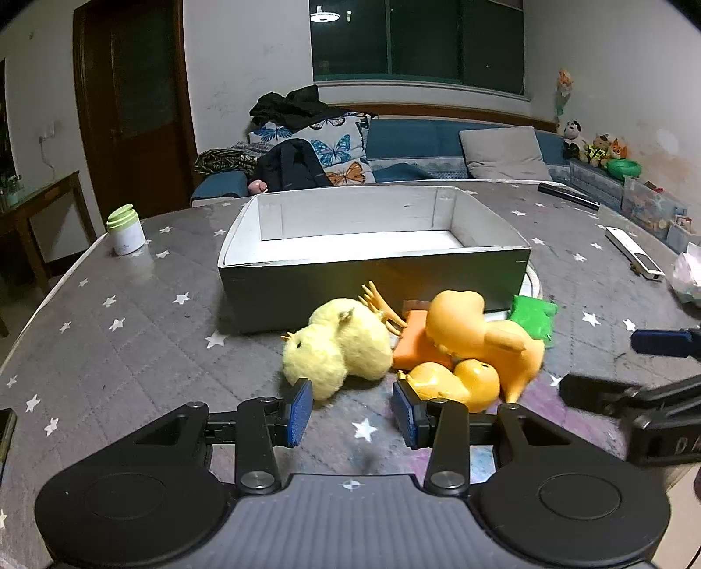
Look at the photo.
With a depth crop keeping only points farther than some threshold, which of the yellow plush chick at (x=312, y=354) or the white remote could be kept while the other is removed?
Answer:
The white remote
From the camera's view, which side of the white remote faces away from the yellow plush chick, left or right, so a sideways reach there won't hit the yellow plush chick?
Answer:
Right
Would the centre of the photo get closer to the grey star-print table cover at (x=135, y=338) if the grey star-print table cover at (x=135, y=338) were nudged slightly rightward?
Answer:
Yes
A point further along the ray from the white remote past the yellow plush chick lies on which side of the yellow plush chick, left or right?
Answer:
Left
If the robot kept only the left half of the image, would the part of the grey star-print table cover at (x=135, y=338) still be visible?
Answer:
Yes
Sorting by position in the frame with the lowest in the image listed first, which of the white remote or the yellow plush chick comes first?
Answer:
The yellow plush chick
